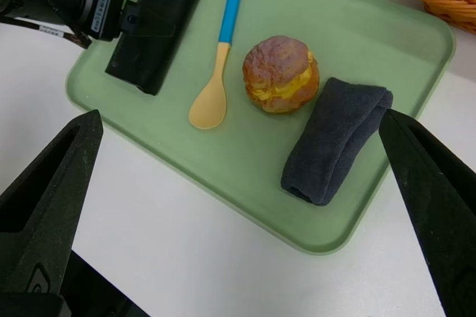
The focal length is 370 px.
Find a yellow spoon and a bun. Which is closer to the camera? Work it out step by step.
Yellow spoon: pixel (209, 107), depth ≈ 41.2 cm
Bun: pixel (281, 74), depth ≈ 34.5 cm
Comparison: 34.5 < 41.2
Closer: bun
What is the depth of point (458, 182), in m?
0.09
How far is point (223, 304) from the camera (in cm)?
36.1
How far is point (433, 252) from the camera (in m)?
0.09
